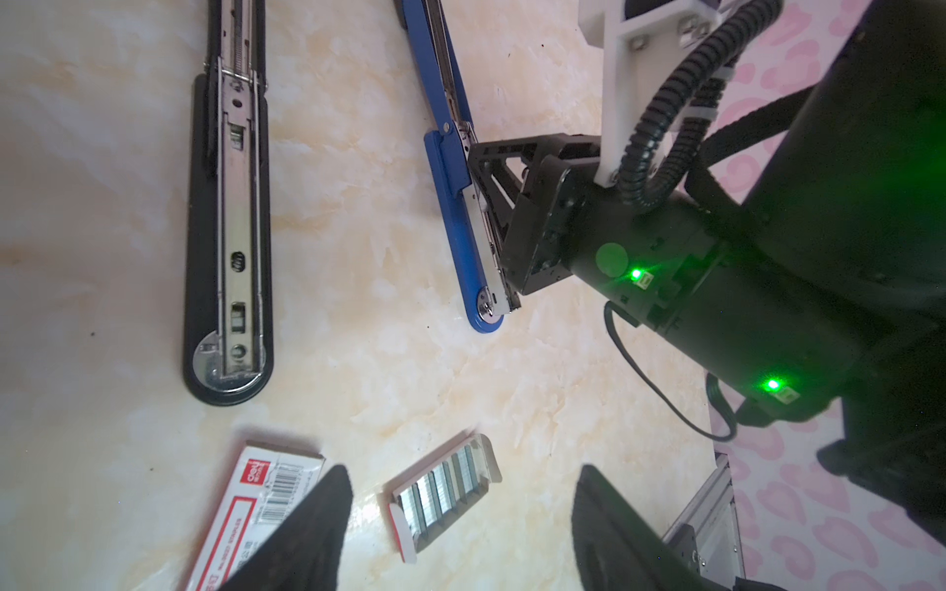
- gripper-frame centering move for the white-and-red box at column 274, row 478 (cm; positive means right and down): -9.0, 6.0
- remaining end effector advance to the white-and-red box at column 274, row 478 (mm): 46
